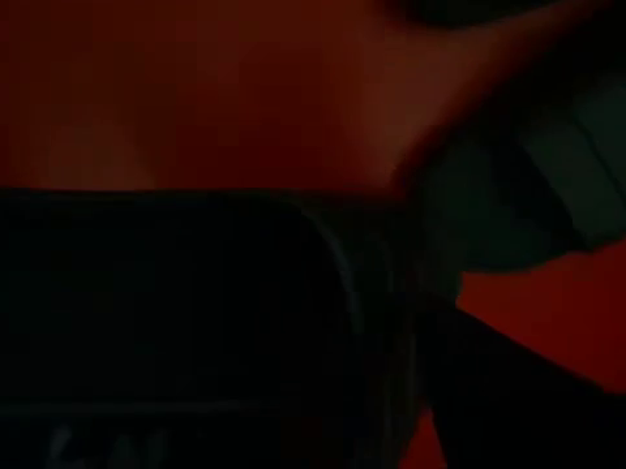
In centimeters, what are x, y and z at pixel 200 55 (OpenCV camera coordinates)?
(-5.0, -8.1, 19.5)

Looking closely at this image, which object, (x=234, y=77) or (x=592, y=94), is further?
(x=234, y=77)

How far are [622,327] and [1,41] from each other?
1.202 feet

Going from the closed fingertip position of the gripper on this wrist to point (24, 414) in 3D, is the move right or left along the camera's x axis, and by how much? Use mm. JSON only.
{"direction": "left", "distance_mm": 43}

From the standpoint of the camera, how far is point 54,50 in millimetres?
192

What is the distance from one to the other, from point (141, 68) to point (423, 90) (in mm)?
130

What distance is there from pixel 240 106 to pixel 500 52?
127 millimetres

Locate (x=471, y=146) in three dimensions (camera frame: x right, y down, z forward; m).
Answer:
(0.076, -0.042, 0.197)

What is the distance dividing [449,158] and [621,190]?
76mm

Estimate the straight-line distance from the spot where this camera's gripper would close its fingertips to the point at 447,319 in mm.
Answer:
27

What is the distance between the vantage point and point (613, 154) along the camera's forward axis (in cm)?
16.5

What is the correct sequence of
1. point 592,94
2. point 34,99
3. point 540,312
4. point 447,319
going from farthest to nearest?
point 540,312 > point 34,99 > point 592,94 > point 447,319

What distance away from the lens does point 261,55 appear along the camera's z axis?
0.196m

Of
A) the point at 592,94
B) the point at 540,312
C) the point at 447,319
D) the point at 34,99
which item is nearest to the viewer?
the point at 447,319

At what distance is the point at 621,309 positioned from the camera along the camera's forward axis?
0.817 ft

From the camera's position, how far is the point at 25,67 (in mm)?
194

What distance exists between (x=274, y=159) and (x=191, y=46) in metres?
0.062

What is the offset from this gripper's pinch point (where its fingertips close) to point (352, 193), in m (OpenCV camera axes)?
(0.002, -0.041, 0.106)

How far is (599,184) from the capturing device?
17.3 centimetres

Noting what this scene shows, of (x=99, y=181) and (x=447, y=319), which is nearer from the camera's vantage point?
(x=447, y=319)

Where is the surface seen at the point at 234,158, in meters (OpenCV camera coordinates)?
(-0.038, -0.037, 0.208)

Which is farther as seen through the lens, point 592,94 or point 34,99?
point 34,99

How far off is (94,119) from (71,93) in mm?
14

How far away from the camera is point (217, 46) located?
7.63 inches

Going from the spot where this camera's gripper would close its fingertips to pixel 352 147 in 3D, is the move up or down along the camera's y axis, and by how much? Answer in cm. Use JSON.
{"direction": "up", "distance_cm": 6.3}

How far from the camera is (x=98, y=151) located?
0.205 metres

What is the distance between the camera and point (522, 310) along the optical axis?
24.2 centimetres
